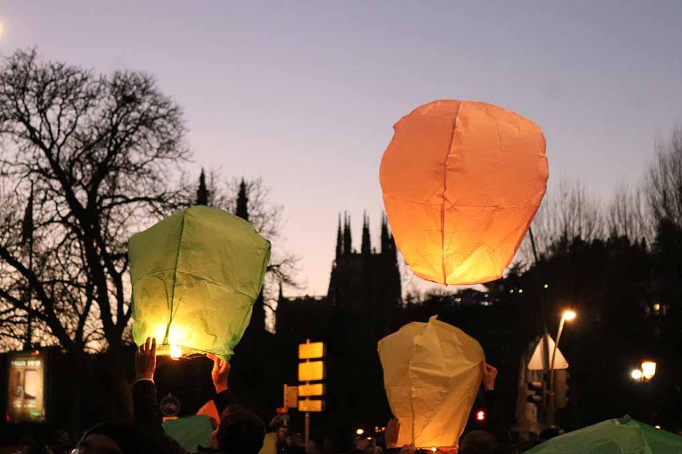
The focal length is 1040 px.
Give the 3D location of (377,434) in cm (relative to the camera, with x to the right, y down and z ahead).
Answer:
(151, 848, 4251)

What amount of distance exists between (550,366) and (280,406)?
104 feet

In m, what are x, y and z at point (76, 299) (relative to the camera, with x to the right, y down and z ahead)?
(-6.98, 1.91, 27.39)

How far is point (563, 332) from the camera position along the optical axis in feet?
130

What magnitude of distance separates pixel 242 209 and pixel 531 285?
10.9m

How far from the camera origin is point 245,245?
7137mm

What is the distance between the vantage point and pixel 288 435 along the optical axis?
12.7m

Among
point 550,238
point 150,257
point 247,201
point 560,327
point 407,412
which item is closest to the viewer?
point 150,257

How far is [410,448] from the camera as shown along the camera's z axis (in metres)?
8.35

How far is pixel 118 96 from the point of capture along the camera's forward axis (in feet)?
90.6

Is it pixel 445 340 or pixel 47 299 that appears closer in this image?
pixel 445 340

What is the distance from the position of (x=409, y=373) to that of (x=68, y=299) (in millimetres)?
20145

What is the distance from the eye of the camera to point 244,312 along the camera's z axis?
279 inches

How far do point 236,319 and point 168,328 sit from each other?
51cm

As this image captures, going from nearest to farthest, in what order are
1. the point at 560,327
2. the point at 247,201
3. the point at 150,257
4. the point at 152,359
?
the point at 152,359 → the point at 150,257 → the point at 560,327 → the point at 247,201

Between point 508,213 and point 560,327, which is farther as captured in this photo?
point 560,327

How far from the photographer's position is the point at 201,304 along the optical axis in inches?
268

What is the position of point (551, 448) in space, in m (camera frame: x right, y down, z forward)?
(0.94, 0.99, 4.67)

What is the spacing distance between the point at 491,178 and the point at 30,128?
2161cm

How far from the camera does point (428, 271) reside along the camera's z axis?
7.99 meters

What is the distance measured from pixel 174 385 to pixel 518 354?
18.6 m

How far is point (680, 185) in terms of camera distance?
37.4 meters

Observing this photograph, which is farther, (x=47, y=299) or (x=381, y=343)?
(x=47, y=299)
